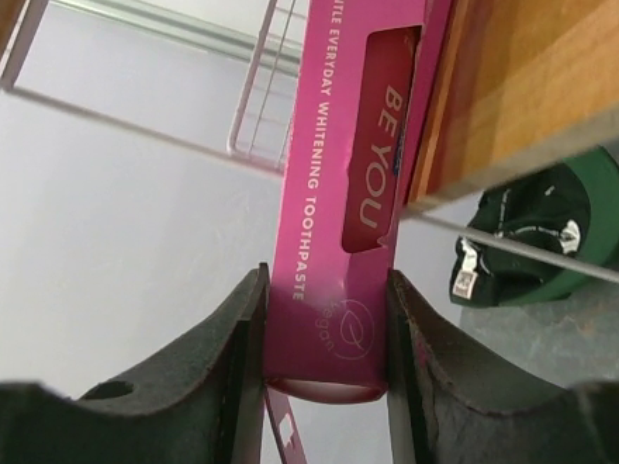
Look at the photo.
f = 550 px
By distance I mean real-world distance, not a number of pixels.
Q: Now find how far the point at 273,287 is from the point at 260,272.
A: 1.4 centimetres
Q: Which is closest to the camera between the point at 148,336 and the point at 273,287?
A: the point at 273,287
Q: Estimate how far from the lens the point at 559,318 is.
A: 49.9 centimetres
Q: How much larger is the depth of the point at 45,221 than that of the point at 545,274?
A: 23.6 centimetres
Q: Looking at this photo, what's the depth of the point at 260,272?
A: 14.1 centimetres
